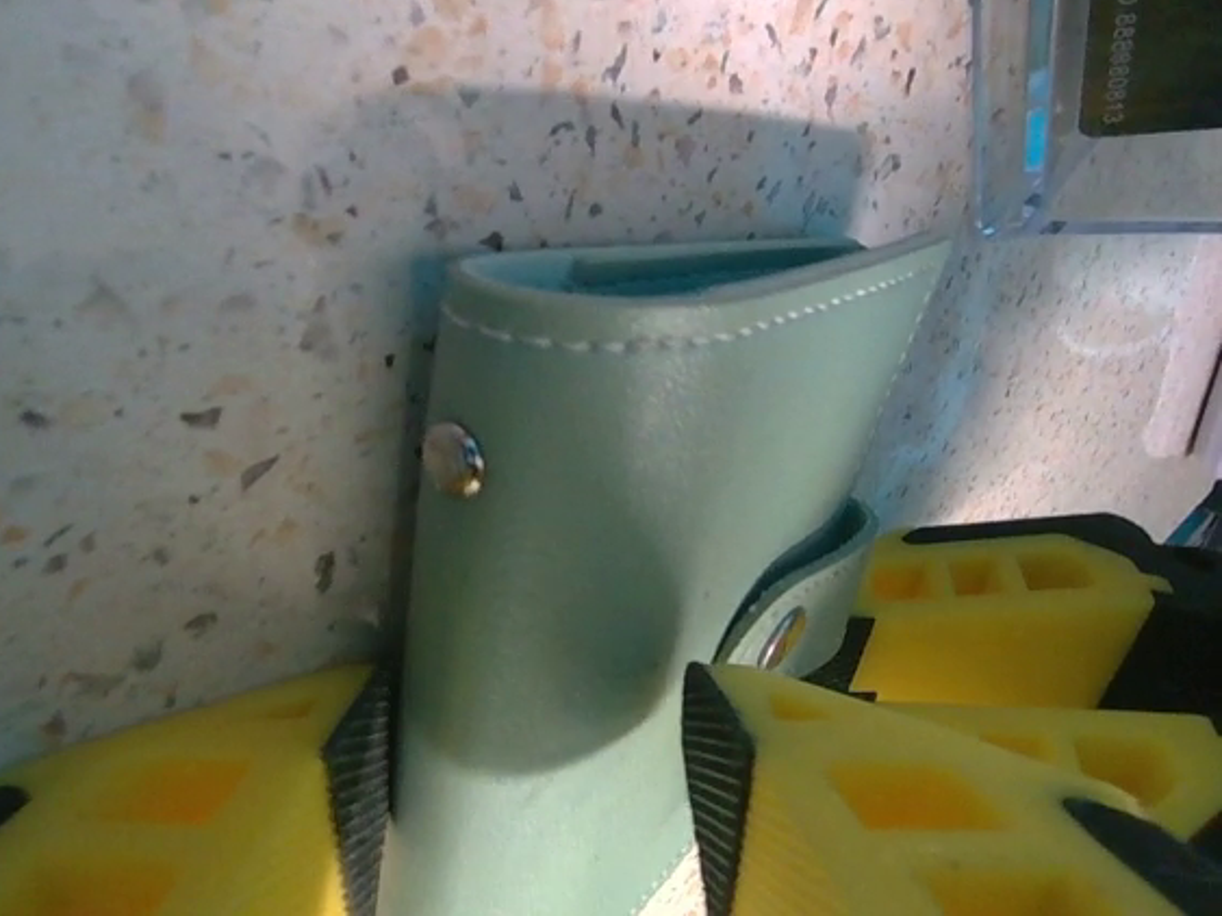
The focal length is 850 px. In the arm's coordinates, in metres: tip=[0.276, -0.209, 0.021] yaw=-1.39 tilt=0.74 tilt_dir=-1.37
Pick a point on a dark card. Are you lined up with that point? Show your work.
Dark card: pixel (1147, 5)
Where the gripper would land, going straight down: (538, 704)
Error right in the image ≈ 0.124 m
Error up in the image ≈ 0.068 m
Image right, in the arm's axes = (cos(yaw), sin(yaw)) = (cos(-1.39), sin(-1.39)) = (0.180, -0.984)
Image up, in the arm's axes = (-sin(yaw), cos(yaw)) = (0.984, 0.180)
Move = error right × image right + error up × image up = 0.124 × (0.180, -0.984) + 0.068 × (0.984, 0.180) = (0.089, -0.110) m
Goal = tip + move = (0.276, -0.209) + (0.089, -0.110) = (0.365, -0.319) m
Distance to move = √(0.089² + (-0.110)²) = 0.141 m
Lined up (within 0.02 m)? 0.141 ≥ 0.02, so no
